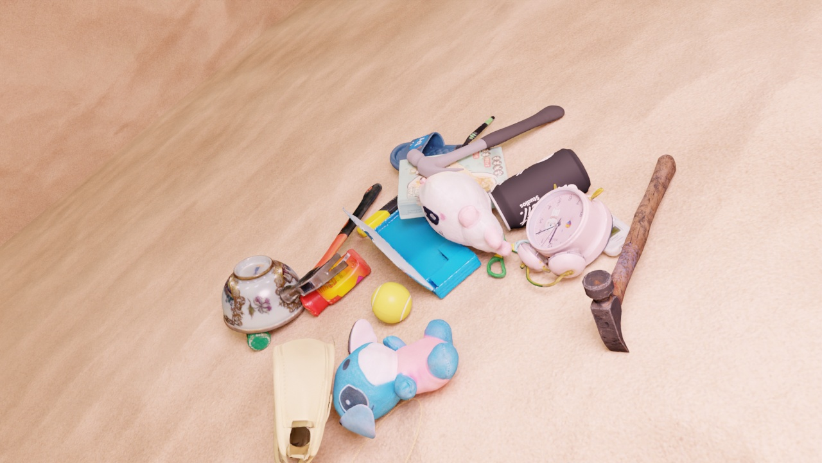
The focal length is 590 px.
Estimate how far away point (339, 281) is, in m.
1.039
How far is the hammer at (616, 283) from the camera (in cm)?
78.3
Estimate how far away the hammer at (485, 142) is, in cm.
107.4
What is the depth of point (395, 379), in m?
0.776
